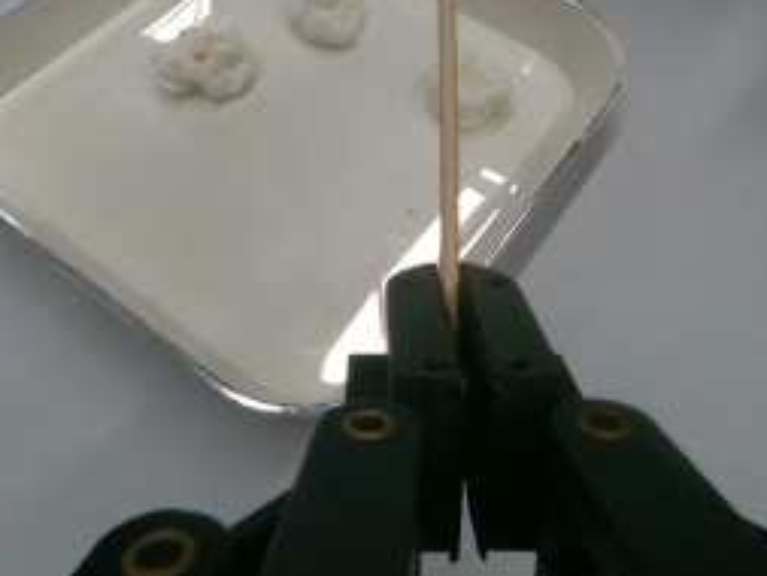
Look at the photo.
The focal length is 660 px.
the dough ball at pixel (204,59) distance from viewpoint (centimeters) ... 18.3
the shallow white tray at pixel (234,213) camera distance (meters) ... 0.172
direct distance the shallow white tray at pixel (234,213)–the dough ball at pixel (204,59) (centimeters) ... 4.7
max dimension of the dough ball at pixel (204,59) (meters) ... 0.027
